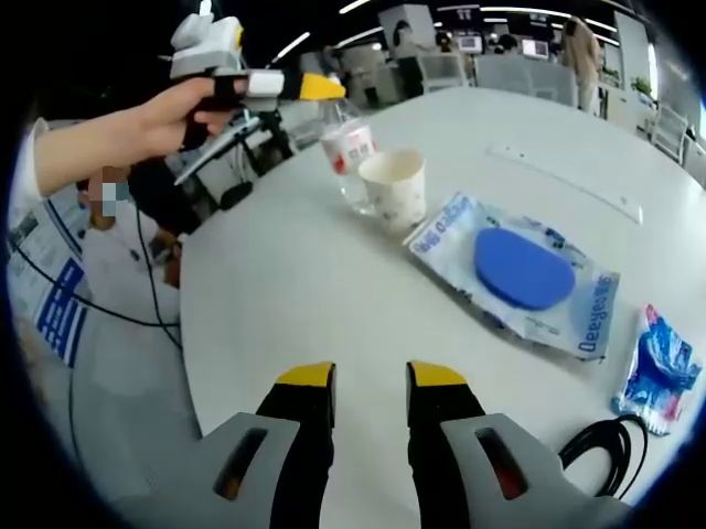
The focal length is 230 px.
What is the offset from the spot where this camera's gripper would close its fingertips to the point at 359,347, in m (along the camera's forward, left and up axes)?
(0.059, 0.017, -0.022)

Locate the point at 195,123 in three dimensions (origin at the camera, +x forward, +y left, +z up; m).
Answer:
(0.163, 0.174, 0.136)

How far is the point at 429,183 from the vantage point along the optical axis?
0.313m

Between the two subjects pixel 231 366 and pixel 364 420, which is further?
pixel 231 366

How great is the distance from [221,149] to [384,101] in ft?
13.135

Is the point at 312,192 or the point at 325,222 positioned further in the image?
the point at 312,192

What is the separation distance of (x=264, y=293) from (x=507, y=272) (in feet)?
0.860

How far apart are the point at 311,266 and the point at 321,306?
61mm

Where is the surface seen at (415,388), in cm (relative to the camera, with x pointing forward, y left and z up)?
(8.1, -2.0, -5.3)

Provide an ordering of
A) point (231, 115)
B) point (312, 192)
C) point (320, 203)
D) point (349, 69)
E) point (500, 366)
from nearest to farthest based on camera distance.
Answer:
point (500, 366) < point (231, 115) < point (320, 203) < point (312, 192) < point (349, 69)

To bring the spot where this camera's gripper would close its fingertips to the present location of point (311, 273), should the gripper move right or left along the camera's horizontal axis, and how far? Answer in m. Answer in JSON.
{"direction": "left", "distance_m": 0.073}

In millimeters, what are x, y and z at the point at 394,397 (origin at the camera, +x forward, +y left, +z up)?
(151, -21, -105)

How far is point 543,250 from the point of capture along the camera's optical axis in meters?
0.178

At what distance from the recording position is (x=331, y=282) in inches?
9.58

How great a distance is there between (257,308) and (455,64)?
8.505 ft

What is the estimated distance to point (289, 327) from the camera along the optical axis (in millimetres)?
219

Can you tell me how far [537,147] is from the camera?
0.312 meters

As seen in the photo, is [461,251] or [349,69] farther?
[349,69]

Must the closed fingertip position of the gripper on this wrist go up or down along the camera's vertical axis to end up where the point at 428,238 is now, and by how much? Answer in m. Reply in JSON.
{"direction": "up", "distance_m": 0.072}

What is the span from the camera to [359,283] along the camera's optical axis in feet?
0.760

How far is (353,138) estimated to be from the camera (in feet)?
0.771

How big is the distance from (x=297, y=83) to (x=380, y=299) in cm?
21.7

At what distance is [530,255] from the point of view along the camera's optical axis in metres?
0.180

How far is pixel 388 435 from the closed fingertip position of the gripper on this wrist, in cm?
7.4

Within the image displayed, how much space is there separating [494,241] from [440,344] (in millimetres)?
111

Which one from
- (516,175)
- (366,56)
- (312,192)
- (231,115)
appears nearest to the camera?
(231,115)

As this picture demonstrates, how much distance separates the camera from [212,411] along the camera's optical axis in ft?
0.550
